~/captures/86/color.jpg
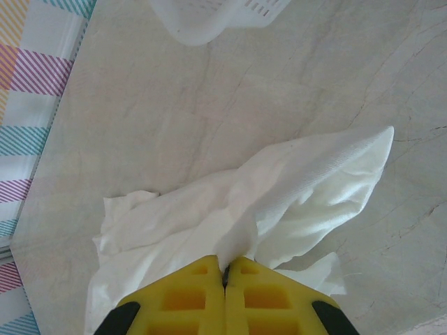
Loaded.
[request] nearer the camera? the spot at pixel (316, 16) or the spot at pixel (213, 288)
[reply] the spot at pixel (213, 288)
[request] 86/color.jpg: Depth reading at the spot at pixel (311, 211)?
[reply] 8.0 inches
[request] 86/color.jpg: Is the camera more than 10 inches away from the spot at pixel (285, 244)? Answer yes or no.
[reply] no
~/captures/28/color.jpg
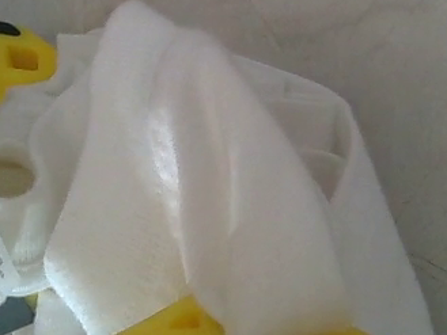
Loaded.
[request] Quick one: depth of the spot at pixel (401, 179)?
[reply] 5.0 inches
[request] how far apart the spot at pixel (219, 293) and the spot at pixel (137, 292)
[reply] 0.9 inches
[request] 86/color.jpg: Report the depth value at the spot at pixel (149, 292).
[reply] 2.7 inches
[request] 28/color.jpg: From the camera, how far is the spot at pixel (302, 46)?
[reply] 5.4 inches
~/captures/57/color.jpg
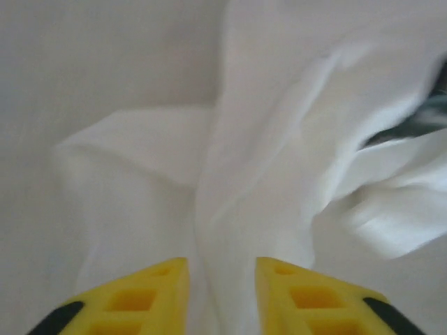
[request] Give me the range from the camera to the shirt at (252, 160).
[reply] 9.6 inches
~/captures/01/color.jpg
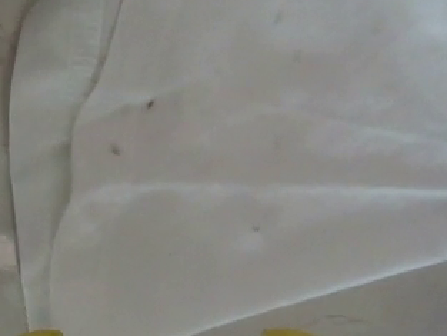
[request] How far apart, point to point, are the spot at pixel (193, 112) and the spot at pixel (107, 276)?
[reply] 2.2 inches
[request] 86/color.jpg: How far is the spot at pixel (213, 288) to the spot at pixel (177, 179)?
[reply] 11.9 inches
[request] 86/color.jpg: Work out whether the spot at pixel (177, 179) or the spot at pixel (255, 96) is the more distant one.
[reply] the spot at pixel (177, 179)
